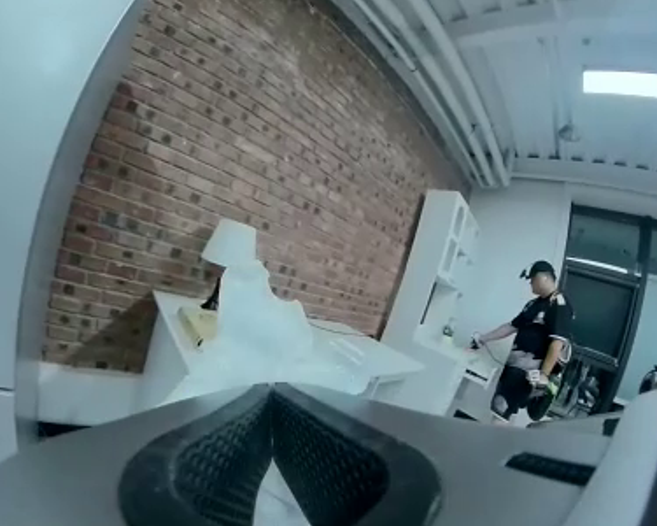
Input: What's the depth of the spot at (x=340, y=270) in this frame? Answer in a sentence.
Output: It's 165.6 cm away.
Input: Check if the spot at (x=268, y=72) is closer to camera than the spot at (x=388, y=111).
Output: yes
Input: What is the distance between the camera and the spot at (x=310, y=25)? Tell me briefly.
Output: About 111.9 cm from the camera.
Input: Pick the farther one: the spot at (x=423, y=186) or the spot at (x=151, y=165). Answer in a sentence.
Output: The more distant is the spot at (x=423, y=186).
Input: In the actual world, the spot at (x=310, y=25) is how far from the spot at (x=268, y=72)? Tell me briefly.
Output: Just about 43.8 cm.
